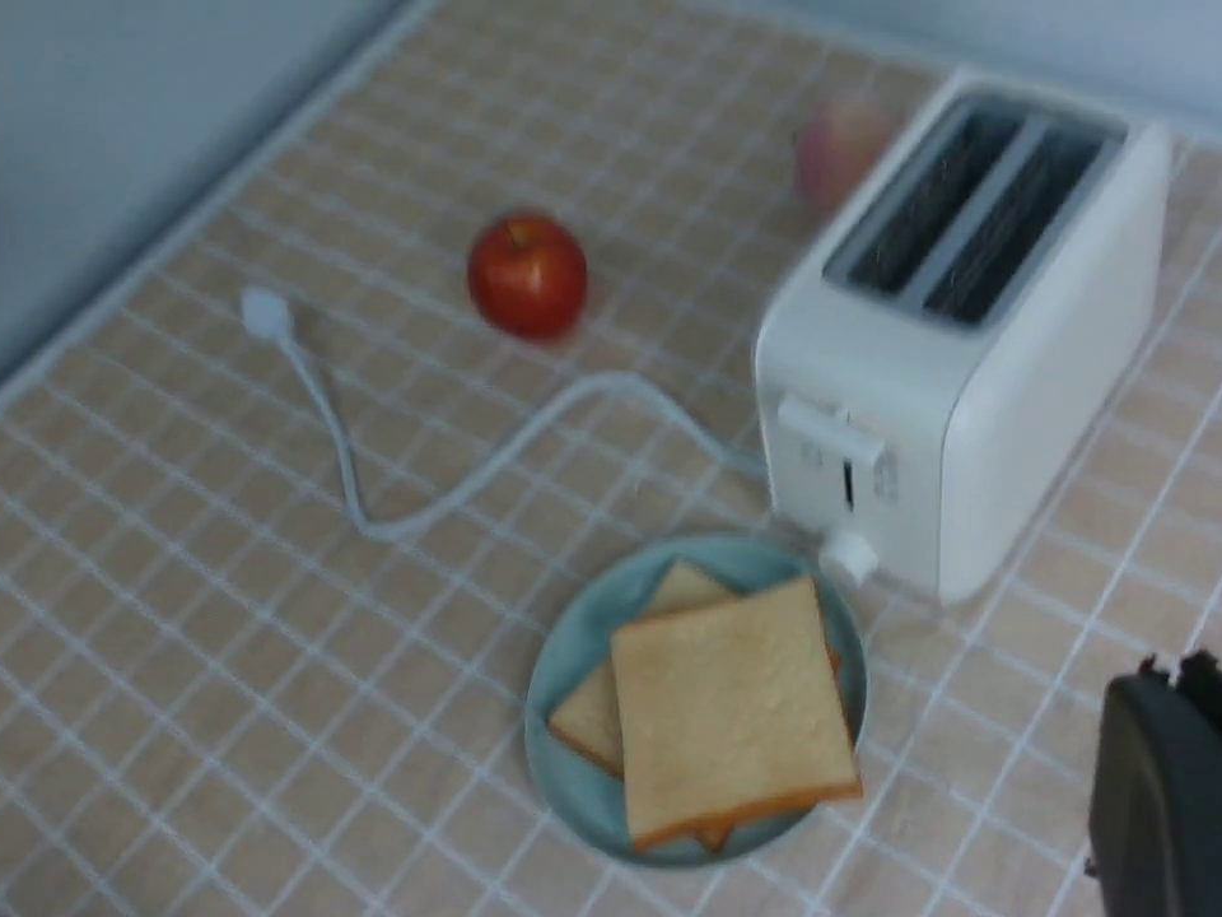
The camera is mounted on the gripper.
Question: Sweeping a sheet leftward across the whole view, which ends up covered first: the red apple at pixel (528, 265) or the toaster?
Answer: the toaster

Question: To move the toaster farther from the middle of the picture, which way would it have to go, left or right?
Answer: right

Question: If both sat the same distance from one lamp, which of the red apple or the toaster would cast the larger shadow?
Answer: the toaster

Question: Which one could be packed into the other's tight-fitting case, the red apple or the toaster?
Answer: the red apple

